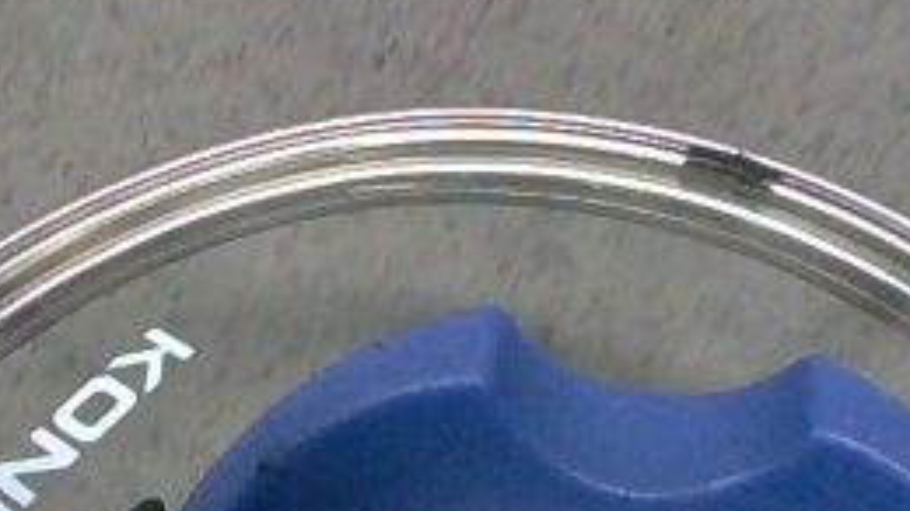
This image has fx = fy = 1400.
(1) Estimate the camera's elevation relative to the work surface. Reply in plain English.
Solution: It's 191 mm up.
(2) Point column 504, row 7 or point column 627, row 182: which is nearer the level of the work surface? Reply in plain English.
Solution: It's point column 504, row 7.
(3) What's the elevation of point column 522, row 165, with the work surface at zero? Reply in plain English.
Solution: Its height is 76 mm.
